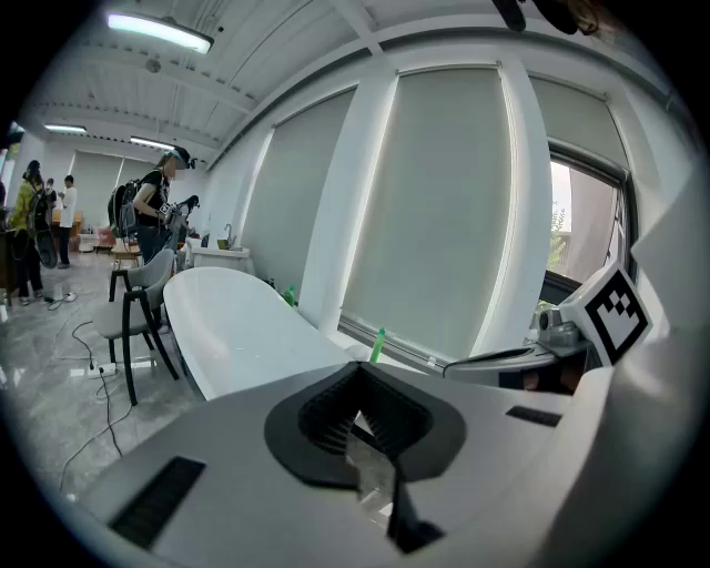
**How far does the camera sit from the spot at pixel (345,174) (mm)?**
847

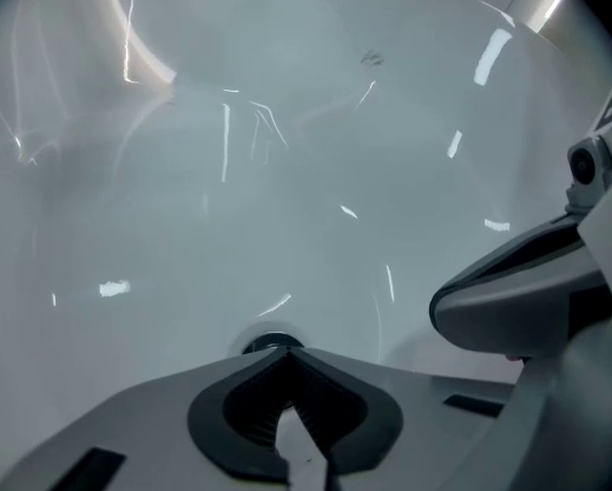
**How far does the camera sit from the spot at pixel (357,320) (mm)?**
174

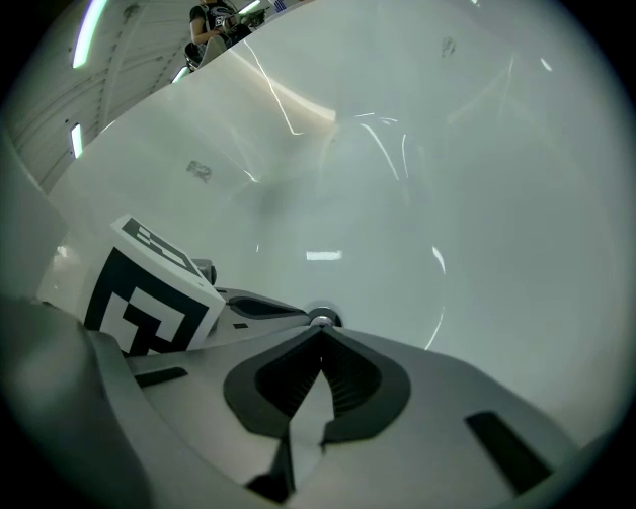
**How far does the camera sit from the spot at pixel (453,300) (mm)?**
140

